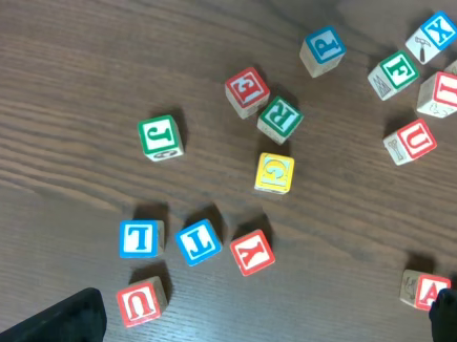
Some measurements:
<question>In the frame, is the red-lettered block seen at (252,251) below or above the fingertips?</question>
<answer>In the frame, the red-lettered block seen at (252,251) is above the fingertips.</answer>
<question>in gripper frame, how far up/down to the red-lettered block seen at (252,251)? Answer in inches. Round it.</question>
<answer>The gripper should go 4 in down.</answer>
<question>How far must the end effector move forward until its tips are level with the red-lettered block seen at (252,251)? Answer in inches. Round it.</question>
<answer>Looks like 6 in.</answer>
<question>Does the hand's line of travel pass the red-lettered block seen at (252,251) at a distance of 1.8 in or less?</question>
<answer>no</answer>
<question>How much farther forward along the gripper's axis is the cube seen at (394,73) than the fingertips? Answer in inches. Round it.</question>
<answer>Close to 10 in.</answer>
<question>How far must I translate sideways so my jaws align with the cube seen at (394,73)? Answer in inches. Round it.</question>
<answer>5 in right.</answer>
